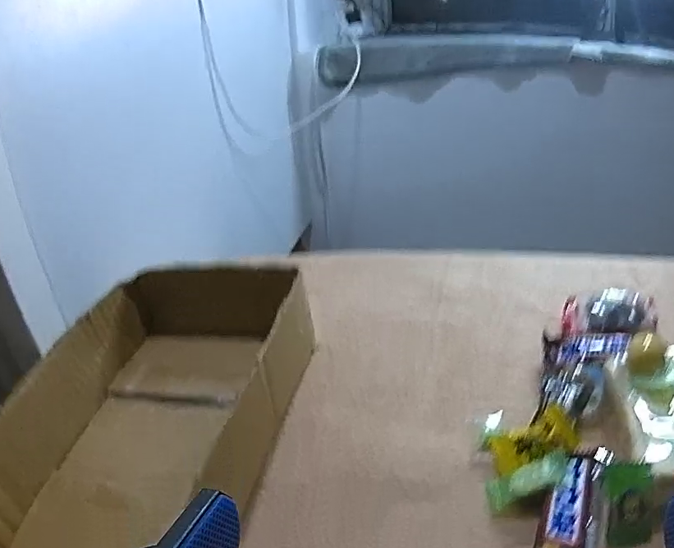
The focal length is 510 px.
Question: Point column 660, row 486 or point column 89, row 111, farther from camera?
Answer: point column 89, row 111

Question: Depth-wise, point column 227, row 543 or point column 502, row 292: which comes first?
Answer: point column 227, row 543

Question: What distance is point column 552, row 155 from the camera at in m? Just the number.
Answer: 0.787

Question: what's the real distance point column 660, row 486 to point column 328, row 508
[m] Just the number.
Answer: 0.171

